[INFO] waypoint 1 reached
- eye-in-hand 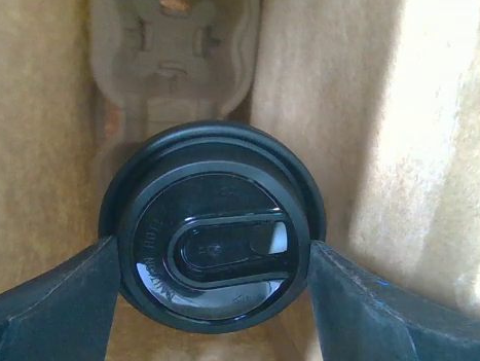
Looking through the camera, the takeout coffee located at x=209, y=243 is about 15cm away.
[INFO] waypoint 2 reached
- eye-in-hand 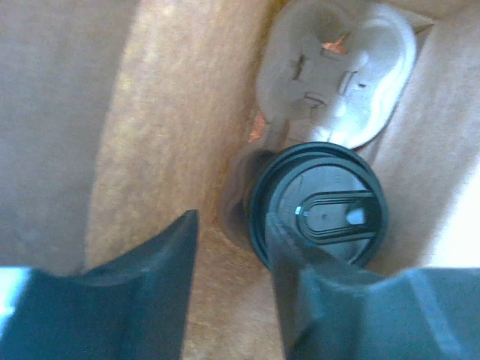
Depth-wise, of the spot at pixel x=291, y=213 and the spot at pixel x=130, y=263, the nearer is the spot at pixel x=130, y=263.
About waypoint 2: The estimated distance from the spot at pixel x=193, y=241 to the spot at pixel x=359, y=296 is 9cm.
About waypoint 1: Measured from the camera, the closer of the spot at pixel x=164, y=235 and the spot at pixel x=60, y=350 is the spot at pixel x=60, y=350.
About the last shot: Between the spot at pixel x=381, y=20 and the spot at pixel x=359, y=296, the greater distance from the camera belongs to the spot at pixel x=381, y=20.
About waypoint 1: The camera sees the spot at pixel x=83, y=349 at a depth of 10cm.
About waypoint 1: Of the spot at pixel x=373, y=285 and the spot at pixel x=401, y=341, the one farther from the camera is the spot at pixel x=373, y=285.
